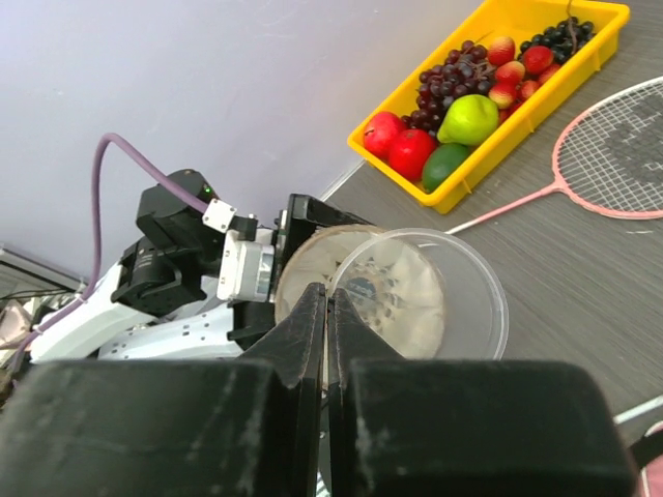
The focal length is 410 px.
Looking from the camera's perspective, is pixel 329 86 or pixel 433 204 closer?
pixel 433 204

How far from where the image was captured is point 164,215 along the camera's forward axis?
1.125 ft

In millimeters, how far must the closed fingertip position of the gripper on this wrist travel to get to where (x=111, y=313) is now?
370

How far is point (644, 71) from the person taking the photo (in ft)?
1.760

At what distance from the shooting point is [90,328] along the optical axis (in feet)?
1.463

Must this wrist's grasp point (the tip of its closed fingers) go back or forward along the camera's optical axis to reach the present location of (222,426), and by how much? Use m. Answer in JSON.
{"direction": "back", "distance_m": 0.111}

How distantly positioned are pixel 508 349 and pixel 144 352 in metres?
0.451

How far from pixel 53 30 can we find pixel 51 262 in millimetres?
374

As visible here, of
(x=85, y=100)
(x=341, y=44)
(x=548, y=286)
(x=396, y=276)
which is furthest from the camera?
(x=341, y=44)

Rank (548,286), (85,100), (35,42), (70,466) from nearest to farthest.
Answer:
1. (70,466)
2. (548,286)
3. (35,42)
4. (85,100)

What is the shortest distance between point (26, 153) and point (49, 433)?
71.8 cm

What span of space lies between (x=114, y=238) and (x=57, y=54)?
11.85 inches

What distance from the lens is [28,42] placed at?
1.705 feet

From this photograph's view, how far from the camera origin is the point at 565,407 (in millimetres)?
32

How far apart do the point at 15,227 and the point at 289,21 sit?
0.546 m

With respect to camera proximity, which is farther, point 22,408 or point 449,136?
point 449,136

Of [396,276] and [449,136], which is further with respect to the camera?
[449,136]

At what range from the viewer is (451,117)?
57.4 centimetres

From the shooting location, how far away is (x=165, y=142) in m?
0.667

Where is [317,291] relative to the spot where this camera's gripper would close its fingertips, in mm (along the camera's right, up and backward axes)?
(-2, 3, 12)

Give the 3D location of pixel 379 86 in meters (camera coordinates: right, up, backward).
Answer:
(0.089, 0.309, -0.773)

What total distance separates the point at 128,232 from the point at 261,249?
53.2cm

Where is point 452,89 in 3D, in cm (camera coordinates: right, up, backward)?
(17.7, 23.6, -60.0)

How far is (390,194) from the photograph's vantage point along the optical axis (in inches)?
26.98

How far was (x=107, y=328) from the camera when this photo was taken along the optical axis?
0.450 m

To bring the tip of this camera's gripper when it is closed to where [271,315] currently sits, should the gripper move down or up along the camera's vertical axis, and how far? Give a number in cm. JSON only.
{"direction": "down", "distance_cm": 6.7}

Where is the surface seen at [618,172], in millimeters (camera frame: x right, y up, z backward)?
(347, 92, -487)
